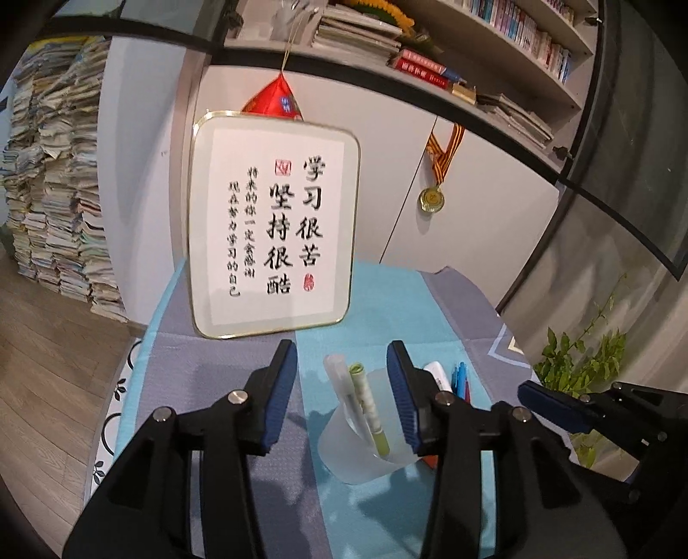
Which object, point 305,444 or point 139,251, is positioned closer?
point 305,444

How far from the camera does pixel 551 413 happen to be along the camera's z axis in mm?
102

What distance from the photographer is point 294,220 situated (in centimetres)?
27.7

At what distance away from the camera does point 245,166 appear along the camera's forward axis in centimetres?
23.5

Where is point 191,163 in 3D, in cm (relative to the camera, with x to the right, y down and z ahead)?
(-15.0, -11.4, 20.7)

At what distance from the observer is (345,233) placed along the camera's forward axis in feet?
1.023

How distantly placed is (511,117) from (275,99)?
2.298ft

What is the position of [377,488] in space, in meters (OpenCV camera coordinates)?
(0.029, 0.190, 0.185)

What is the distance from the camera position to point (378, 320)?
0.370 metres

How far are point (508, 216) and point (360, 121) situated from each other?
0.505 metres

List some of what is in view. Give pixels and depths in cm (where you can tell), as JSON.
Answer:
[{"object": "frosted plastic cup", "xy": [366, 447], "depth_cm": 13.5}, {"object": "framed calligraphy sign", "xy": [271, 228], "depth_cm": 26.6}, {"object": "green pen", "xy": [371, 409]}, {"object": "clear pen", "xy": [344, 387]}, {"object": "cloth-covered table", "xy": [207, 387], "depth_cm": 21.7}, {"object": "green plant", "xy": [581, 366]}]

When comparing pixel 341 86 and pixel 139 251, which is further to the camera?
pixel 139 251

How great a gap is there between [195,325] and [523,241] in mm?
902

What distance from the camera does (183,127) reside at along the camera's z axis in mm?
413

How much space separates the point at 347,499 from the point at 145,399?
0.678ft

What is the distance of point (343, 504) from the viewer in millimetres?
166

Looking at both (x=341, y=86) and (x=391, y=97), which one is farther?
(x=391, y=97)

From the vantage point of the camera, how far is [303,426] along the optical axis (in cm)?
22.0
